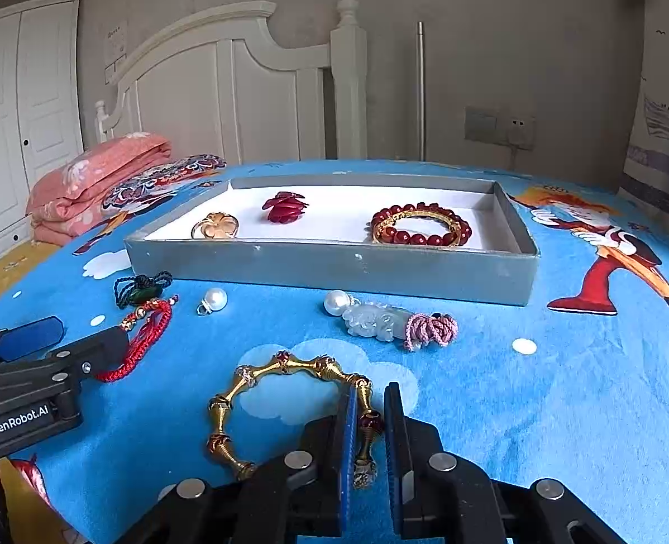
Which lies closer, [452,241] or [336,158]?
[452,241]

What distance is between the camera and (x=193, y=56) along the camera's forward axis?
987 millimetres

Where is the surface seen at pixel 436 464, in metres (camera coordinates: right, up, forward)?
(0.023, -0.044, 0.067)

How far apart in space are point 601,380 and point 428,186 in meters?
0.24

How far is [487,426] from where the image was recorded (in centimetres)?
11.1

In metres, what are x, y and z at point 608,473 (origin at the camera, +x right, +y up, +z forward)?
(0.098, -0.071, 0.078)

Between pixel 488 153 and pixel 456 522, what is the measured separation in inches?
34.22

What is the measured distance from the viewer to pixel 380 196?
330mm

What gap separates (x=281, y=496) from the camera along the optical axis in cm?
6.0

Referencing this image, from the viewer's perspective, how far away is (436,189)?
320mm

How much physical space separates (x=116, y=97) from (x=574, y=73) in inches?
71.84

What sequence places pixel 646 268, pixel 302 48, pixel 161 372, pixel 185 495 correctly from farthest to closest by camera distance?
1. pixel 302 48
2. pixel 646 268
3. pixel 161 372
4. pixel 185 495

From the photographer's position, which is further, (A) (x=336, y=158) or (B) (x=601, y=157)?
(A) (x=336, y=158)

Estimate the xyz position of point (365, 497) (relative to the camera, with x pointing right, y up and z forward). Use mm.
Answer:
(8, -71, 92)

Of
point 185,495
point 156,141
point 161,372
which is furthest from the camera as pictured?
point 156,141

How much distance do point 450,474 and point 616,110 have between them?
0.90 metres

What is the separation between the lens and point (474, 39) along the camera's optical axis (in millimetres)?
650

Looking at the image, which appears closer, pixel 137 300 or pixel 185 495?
pixel 185 495

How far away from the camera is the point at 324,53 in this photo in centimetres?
79.5

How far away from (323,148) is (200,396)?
35.03 inches

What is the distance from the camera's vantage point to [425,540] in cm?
7.6

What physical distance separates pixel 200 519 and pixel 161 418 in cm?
8.9

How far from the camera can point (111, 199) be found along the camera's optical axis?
0.74 meters
